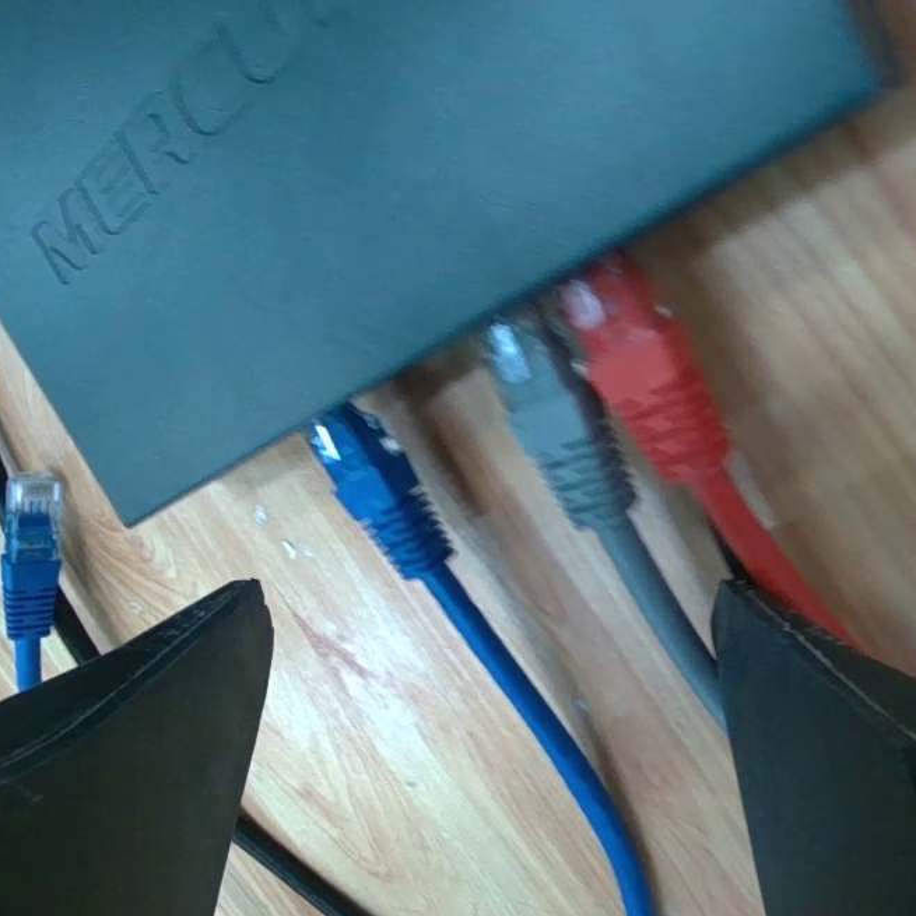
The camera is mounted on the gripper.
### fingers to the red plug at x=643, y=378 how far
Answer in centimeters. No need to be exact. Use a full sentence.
The red plug at x=643, y=378 is located 5 centimeters from the end effector's fingertips.

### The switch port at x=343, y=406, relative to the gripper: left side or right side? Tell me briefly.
The switch port at x=343, y=406 lies to the gripper's left.

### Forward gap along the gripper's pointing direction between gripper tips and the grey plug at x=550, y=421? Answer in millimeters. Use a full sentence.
Along the gripper's pointing direction, the grey plug at x=550, y=421 lies ahead of the fingertips by 15 millimeters.

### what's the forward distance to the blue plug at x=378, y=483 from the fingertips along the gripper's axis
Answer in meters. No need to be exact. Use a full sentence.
The approach-axis offset between the TCP and the blue plug at x=378, y=483 is 0.02 meters.

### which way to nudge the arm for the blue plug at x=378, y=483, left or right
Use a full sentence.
In the photo, the blue plug at x=378, y=483 is found to the left of the gripper.

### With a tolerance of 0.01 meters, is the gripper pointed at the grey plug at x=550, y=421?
no

